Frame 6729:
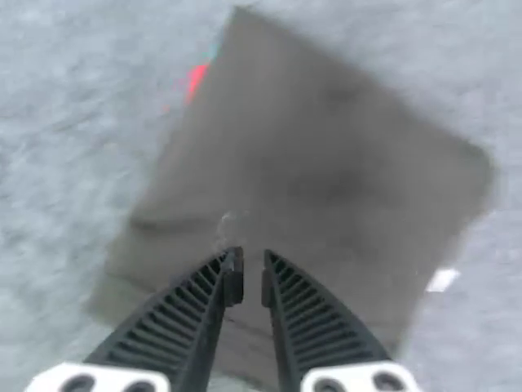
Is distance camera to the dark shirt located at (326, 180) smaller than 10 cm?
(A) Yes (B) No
B
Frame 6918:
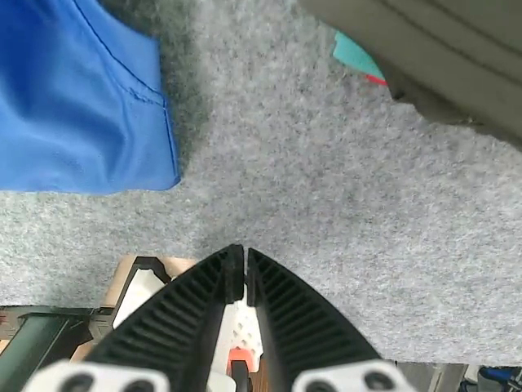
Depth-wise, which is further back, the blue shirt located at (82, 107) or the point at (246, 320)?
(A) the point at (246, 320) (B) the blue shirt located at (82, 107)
A
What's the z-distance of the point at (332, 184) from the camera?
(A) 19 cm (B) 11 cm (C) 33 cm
A
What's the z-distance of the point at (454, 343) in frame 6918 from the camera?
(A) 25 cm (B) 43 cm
A
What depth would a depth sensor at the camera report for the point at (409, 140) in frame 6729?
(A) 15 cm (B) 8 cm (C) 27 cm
C
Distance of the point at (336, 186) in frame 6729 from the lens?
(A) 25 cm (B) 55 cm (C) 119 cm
A
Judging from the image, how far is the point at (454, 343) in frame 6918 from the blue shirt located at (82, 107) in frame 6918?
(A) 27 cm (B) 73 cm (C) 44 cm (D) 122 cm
A
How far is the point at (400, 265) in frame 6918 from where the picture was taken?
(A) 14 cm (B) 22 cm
B
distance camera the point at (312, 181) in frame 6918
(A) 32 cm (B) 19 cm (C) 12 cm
B
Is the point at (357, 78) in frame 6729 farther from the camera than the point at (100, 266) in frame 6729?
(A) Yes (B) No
A
